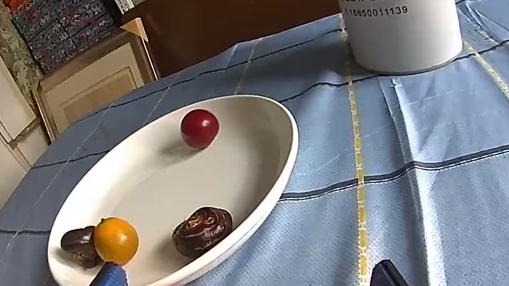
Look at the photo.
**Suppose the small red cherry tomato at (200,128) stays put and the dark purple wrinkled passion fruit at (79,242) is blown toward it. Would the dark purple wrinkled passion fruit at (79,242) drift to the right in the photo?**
yes

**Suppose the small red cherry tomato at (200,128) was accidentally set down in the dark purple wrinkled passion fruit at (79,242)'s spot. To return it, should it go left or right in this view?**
right

